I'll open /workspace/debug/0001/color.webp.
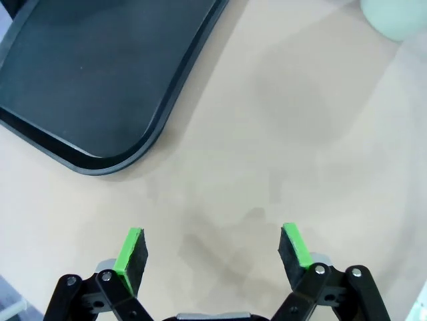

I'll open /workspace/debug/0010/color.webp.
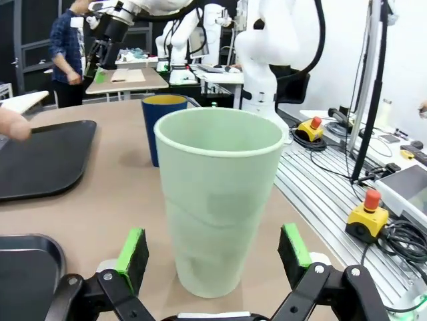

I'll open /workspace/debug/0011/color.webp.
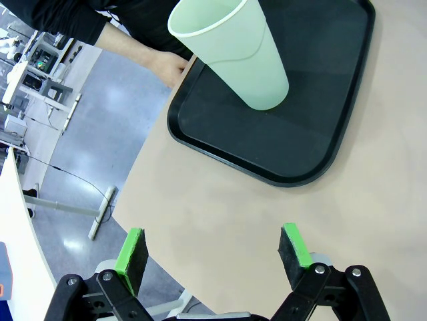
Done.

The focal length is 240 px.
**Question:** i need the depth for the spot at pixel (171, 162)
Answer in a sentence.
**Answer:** In this image, the depth of the spot at pixel (171, 162) is roughly 36.7cm.

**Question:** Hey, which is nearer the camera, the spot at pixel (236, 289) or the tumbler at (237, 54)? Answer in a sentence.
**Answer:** Of the tumbler at (237, 54) and the spot at pixel (236, 289), the one nearer the lens is the tumbler at (237, 54).

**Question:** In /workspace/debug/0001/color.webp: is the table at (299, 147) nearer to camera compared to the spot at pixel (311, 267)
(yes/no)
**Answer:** No.

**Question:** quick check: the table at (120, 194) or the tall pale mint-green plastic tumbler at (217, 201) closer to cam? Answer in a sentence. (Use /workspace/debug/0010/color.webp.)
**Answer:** Between the tall pale mint-green plastic tumbler at (217, 201) and the table at (120, 194), the nearer to the camera turns out to be the tall pale mint-green plastic tumbler.

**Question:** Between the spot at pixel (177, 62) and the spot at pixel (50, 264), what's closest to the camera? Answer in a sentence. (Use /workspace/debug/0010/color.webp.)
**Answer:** Of the spot at pixel (177, 62) and the spot at pixel (50, 264), the shallower in depth is the spot at pixel (50, 264).

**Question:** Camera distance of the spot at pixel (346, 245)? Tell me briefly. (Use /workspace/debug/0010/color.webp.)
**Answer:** The depth of the spot at pixel (346, 245) is 44.3cm.

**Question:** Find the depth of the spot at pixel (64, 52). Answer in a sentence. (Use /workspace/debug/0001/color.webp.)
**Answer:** From the lens, the spot at pixel (64, 52) is about 19.0cm away.

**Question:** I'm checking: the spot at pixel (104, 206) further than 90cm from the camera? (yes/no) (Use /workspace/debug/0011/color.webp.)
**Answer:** Yes.

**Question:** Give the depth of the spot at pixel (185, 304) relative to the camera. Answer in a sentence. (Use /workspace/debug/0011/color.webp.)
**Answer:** The distance between the lens and the spot at pixel (185, 304) is 109.8cm.

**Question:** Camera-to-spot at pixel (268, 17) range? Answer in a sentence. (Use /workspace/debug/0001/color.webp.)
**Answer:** From where the picture was taken, the spot at pixel (268, 17) is about 18.4cm away.

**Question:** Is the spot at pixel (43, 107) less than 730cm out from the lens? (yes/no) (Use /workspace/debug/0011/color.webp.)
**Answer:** Yes.

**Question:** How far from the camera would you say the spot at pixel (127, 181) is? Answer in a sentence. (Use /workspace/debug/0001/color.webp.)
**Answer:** From where the picture was taken, the spot at pixel (127, 181) is about 18.2cm away.

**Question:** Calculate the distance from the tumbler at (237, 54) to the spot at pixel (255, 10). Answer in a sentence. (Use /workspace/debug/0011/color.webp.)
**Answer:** The distance from the tumbler at (237, 54) to the spot at pixel (255, 10) is 4.5cm.

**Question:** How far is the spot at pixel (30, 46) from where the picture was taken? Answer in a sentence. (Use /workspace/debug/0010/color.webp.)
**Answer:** From where the picture was taken, the spot at pixel (30, 46) is about 303.1cm away.

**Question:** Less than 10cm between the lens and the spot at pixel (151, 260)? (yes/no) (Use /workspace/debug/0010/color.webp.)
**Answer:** No.

